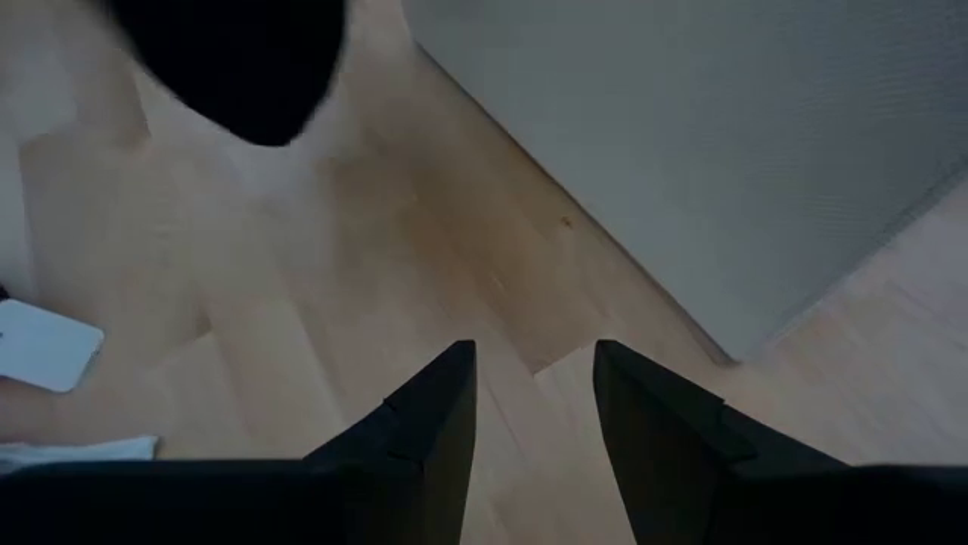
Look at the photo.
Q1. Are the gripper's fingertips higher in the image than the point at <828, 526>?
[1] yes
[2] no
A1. 1

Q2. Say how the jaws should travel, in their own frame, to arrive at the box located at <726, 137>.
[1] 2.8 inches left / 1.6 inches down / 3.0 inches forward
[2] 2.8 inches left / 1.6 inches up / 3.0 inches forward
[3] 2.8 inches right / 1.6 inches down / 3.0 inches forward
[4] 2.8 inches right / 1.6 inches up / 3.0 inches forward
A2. 4

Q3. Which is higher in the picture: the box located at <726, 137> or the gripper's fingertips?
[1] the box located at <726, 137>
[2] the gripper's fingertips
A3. 1

